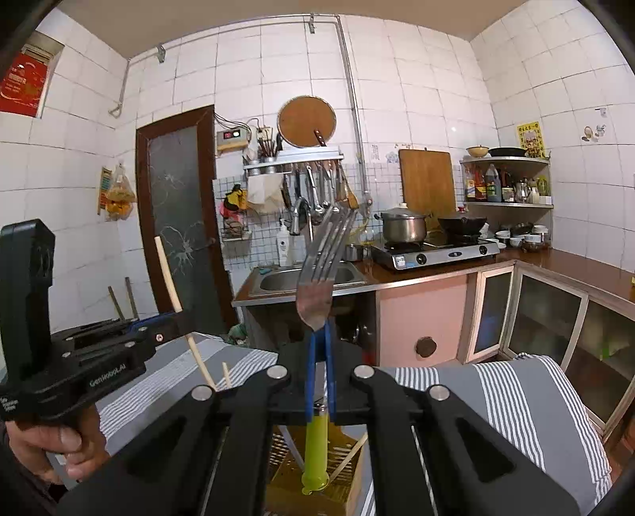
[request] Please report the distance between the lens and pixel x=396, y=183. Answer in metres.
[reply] Approx. 1.50 metres
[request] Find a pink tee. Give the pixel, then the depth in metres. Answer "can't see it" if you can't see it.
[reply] can't see it
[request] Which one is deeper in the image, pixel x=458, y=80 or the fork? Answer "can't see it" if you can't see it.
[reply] Pixel x=458, y=80
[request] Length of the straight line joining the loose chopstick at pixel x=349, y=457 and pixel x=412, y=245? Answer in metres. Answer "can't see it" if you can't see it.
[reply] Approx. 1.18 metres
